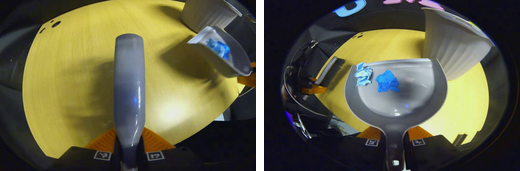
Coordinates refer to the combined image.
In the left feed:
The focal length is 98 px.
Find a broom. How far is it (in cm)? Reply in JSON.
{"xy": [129, 86], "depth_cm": 10.7}
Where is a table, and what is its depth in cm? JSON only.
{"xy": [71, 77], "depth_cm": 20.9}
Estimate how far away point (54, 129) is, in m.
0.17
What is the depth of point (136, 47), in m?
0.12
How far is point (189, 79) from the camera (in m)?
0.21
